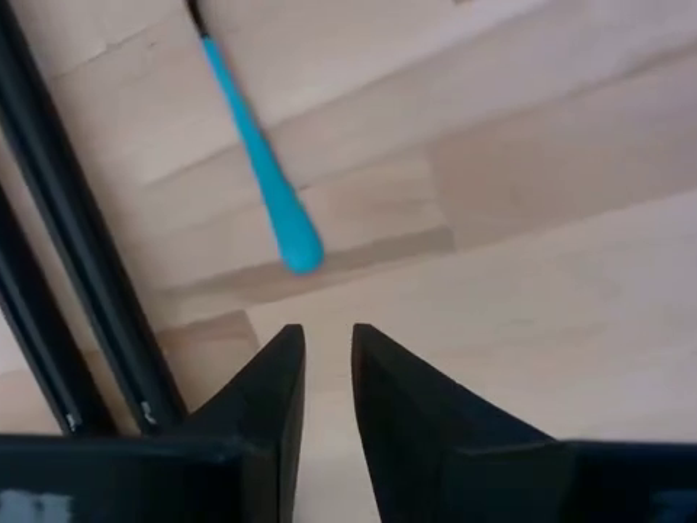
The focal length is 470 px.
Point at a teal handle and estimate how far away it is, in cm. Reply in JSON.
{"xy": [295, 231], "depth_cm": 21.7}
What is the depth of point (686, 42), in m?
0.161
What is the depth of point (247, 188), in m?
0.220
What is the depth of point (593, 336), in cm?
19.6
